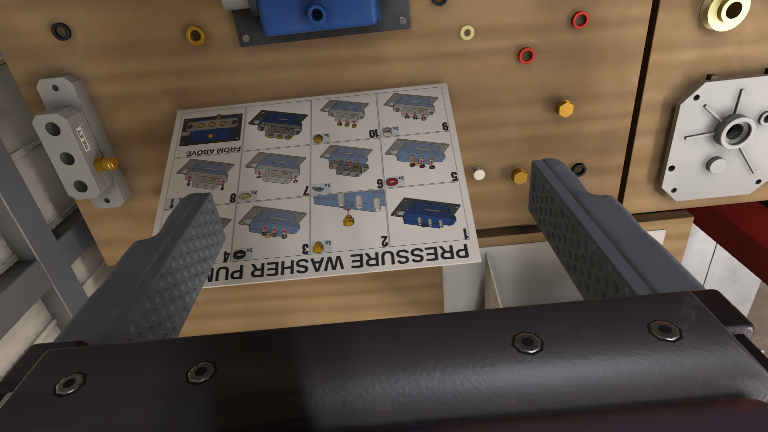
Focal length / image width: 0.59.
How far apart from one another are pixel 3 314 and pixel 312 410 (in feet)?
2.984

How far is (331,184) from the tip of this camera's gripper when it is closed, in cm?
46.7

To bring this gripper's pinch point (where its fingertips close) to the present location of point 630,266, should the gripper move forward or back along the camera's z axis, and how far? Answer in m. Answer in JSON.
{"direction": "back", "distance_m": 0.060}

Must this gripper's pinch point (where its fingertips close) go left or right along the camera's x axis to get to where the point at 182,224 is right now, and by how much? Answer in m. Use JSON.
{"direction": "left", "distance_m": 0.058}

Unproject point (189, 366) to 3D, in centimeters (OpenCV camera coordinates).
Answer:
(-3.1, 2.4, 7.2)

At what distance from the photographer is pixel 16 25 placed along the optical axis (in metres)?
0.651

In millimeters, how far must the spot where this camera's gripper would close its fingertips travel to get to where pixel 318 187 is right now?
469

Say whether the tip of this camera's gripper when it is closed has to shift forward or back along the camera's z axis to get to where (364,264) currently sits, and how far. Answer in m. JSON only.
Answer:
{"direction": "forward", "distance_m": 0.398}

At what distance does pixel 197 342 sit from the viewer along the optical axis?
0.252 feet

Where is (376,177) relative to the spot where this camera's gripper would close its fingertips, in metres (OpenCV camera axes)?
(-0.006, -0.047, 0.461)

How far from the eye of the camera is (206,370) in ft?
0.232

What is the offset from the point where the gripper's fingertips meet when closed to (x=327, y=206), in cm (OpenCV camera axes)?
(-7.1, -0.7, 44.4)

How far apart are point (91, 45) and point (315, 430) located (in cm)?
78.5

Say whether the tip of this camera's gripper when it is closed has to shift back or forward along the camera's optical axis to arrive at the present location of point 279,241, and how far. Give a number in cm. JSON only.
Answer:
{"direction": "forward", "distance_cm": 42.2}

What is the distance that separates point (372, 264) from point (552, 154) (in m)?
0.402

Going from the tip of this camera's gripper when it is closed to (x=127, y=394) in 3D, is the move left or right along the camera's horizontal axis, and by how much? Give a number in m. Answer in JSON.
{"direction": "left", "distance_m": 0.035}

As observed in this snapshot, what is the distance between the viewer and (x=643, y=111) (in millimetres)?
741

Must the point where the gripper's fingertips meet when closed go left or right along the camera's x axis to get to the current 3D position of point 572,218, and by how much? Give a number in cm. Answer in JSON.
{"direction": "right", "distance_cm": 5.6}

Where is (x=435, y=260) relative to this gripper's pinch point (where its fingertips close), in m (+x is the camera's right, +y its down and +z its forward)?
(0.067, 0.060, 0.395)

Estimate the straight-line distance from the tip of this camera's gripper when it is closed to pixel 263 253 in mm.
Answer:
444
